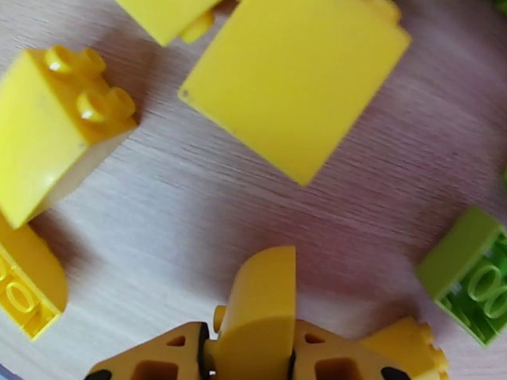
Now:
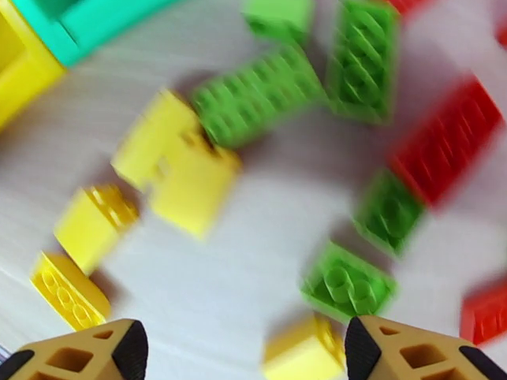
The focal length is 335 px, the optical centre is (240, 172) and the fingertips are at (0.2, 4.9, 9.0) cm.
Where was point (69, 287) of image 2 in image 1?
out of view
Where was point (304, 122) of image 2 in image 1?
[459, 8]
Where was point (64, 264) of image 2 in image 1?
out of view
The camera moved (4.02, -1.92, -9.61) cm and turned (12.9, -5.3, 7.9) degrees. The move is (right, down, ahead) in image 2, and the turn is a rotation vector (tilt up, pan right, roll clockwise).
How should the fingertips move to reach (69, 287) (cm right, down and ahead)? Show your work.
Same point in image 1: out of view, so can't triangulate
Depth by eye ≈ 18.9 cm
Right of the camera ≈ -11.3 cm
Down from the camera ≈ 7.6 cm
Offset = (right, down, depth) − fingertips = (-11.3, 7.6, 18.9) − (0.2, 4.9, 9.0) = (-11.5, 2.7, 9.9) cm
Between the fingers? no
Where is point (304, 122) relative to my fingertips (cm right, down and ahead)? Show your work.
Same point in image 1: (459, 8)
Lens distortion: too large to triangulate
Depth by eye ≈ 18.0 cm
Right of the camera = (x − centre x) × depth / focal length = (304 − 240) × 18.0 / 335 = 3.4 cm
Down from the camera = (y − centre y) × depth / focal length = (122 − 172) × 18.0 / 335 = -2.7 cm
Offset = (right, down, depth) − fingertips = (3.4, -2.7, 18.0) − (0.2, 4.9, 9.0) = (3.2, -7.6, 9.0) cm
Between the fingers? no
